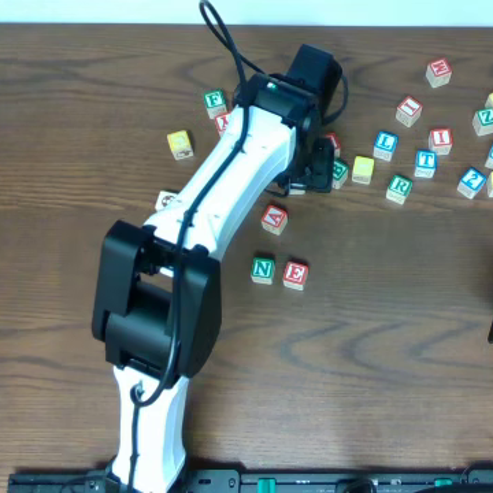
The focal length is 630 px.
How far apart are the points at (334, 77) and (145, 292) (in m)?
0.34
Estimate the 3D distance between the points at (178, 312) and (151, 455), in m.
0.20
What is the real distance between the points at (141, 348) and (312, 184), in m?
0.35
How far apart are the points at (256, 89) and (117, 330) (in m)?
0.27
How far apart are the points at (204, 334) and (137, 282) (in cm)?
7.7
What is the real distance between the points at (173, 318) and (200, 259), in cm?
5.5
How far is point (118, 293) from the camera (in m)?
0.51
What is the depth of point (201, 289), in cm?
47.9
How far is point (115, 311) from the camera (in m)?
0.51
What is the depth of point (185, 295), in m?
0.49
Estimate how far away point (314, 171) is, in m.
0.80
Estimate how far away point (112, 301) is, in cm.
50.9
